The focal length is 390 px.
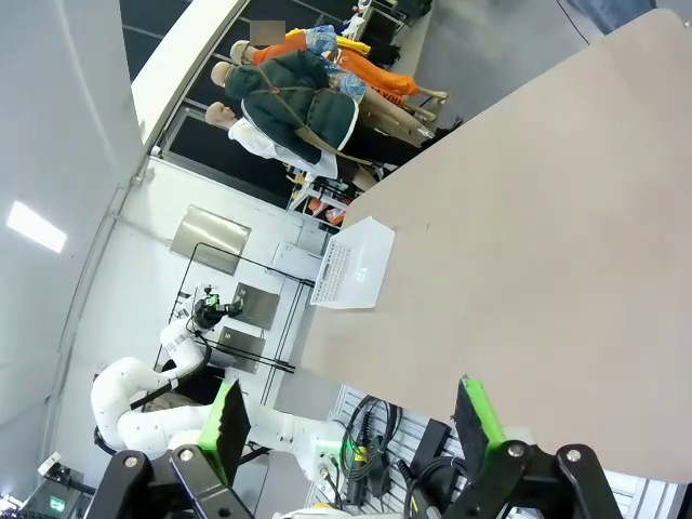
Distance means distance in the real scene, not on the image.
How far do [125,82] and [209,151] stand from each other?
181.9cm

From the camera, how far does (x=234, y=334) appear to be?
412.0cm

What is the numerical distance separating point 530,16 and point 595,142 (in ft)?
8.334

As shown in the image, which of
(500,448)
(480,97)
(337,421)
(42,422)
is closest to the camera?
(500,448)

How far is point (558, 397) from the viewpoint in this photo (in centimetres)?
37.2

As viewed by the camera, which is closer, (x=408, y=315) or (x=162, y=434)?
(x=408, y=315)

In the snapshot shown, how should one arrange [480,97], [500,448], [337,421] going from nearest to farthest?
[500,448] → [337,421] → [480,97]

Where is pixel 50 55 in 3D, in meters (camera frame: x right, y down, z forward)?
(-1.520, -1.113, 1.367)

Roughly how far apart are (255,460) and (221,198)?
114.34 inches

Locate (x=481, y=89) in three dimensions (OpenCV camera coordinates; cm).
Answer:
(96.1, -131.6, 249.9)

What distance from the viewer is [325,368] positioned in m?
1.020

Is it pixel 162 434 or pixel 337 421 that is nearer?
pixel 162 434

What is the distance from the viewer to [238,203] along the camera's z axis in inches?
171.64

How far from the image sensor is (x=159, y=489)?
0.284 feet

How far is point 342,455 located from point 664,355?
0.876m

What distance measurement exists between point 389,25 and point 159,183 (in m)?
4.089

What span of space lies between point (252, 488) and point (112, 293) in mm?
2524

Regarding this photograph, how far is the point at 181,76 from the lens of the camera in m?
3.848

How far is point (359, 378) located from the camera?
0.828m

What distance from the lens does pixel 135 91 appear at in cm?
362.2

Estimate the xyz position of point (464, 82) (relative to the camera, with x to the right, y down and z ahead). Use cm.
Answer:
(92.9, -151.1, 278.5)

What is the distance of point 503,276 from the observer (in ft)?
1.739
